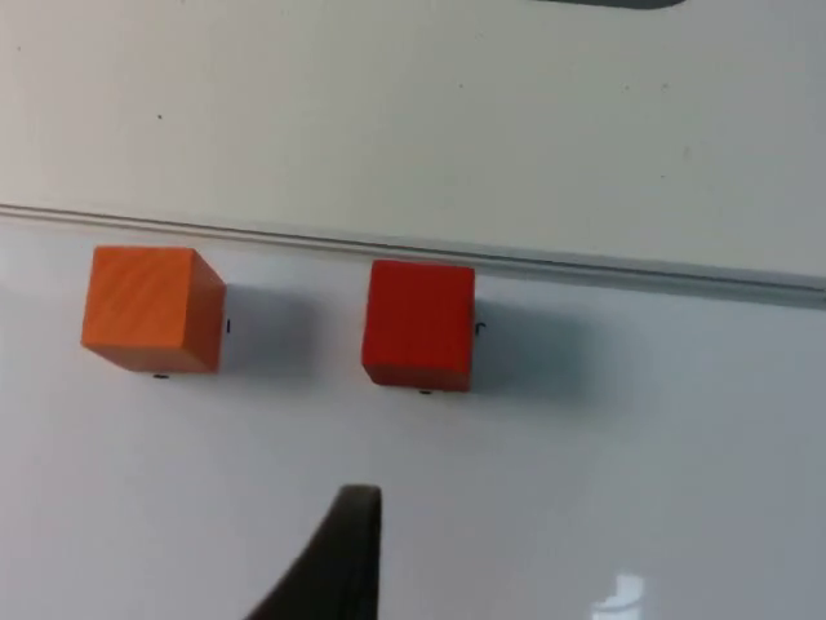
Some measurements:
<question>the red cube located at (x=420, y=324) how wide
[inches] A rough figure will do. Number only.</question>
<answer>2</answer>
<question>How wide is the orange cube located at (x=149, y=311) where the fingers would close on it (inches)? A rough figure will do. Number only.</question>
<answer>3</answer>
